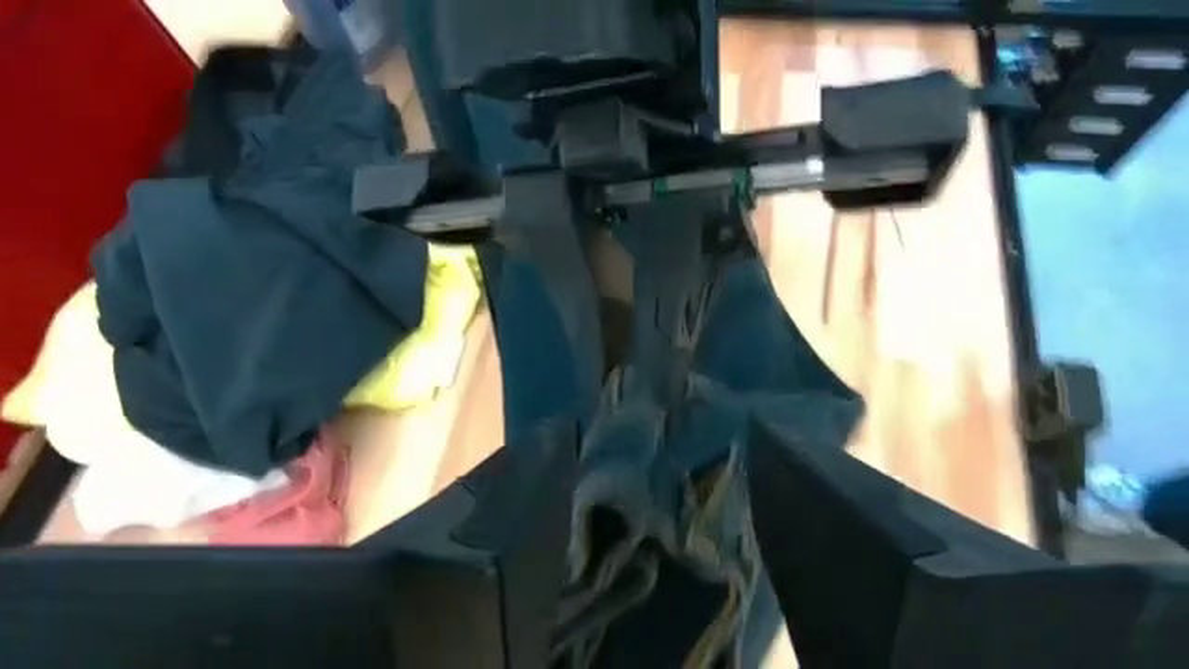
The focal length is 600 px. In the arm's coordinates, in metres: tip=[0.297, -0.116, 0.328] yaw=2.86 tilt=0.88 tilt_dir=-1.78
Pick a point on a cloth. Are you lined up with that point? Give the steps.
Cloth: pixel (262, 288)
Going straight down, the gripper lands at: (658, 623)
Gap right in the picture ≈ -0.262 m
Gap up in the picture ≈ 0.199 m
Picture right, in the arm's axes = (cos(yaw), sin(yaw)) = (cos(2.86), sin(2.86)) = (-0.961, 0.278)
Picture up, in the arm's axes = (-sin(yaw), cos(yaw)) = (-0.278, -0.961)
Move = gap right · picture right + gap up · picture up = -0.262 · (-0.961, 0.278) + 0.199 · (-0.278, -0.961) = (0.196, -0.264) m
Target = tip + move = (0.297, -0.116) + (0.196, -0.264) = (0.493, -0.380) m
Length of the move = √(0.196² + (-0.264)²) = 0.329 m
Lined up (within 0.02 m)? 0.329 ≥ 0.02, so no
